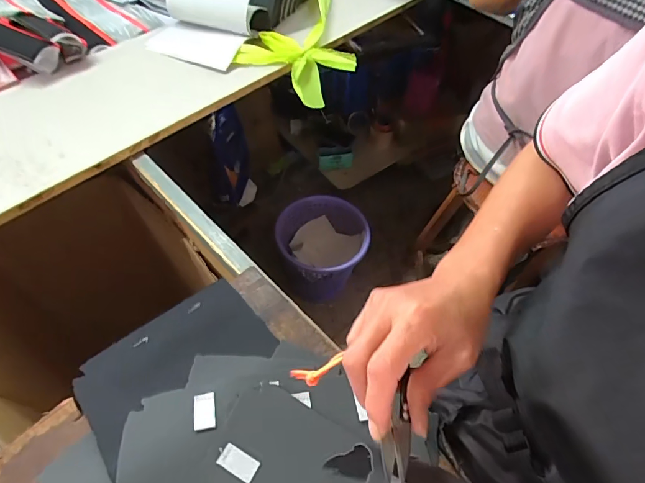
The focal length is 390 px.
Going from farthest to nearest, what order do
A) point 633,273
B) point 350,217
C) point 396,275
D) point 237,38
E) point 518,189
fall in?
point 396,275
point 350,217
point 237,38
point 518,189
point 633,273

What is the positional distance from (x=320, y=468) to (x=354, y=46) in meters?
1.24

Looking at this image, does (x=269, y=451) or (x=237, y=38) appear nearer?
(x=269, y=451)

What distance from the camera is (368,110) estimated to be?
145.4 cm

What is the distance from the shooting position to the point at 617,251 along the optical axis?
189mm

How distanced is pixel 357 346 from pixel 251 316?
0.888ft

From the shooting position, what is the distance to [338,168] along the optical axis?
4.793ft

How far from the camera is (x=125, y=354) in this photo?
445 millimetres

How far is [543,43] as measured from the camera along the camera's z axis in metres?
0.63

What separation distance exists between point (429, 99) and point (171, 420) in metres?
1.43

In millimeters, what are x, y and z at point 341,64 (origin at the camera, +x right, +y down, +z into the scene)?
(39, -369, 809)

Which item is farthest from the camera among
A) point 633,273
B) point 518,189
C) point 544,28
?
point 544,28

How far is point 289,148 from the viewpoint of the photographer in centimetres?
176.2

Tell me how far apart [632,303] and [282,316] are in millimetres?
361

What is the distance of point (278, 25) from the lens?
2.792 ft

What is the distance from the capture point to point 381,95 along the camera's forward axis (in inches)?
55.43

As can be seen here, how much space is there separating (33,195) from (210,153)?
2.991ft

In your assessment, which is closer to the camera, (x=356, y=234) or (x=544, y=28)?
(x=544, y=28)

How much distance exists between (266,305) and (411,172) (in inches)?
47.54

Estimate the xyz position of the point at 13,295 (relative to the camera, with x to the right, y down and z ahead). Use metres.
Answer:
(-0.676, 0.118, 0.852)

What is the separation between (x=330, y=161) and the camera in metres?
1.43

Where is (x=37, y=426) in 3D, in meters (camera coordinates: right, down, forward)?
(-0.294, 0.191, 0.401)
